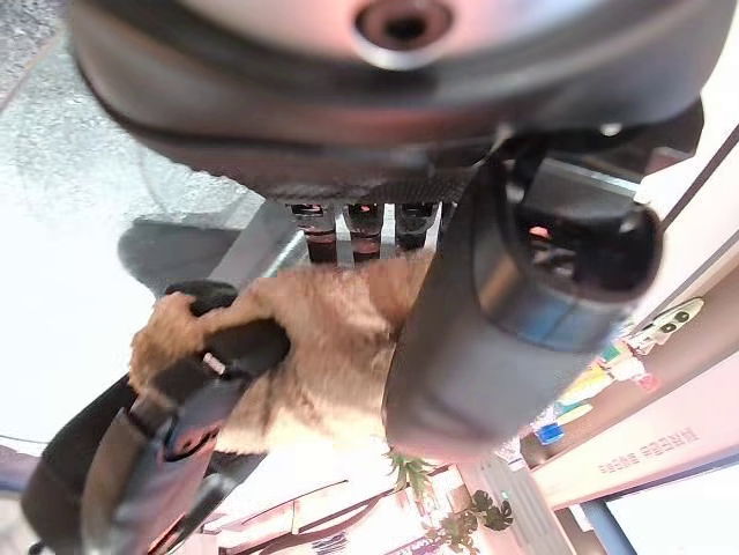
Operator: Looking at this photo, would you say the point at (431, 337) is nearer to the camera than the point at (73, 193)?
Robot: Yes
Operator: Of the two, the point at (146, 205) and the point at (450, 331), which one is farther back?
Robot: point at (146, 205)
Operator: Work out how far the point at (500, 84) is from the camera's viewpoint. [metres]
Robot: 0.042
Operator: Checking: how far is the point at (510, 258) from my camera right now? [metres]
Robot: 0.052
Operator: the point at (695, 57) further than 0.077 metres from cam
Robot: No
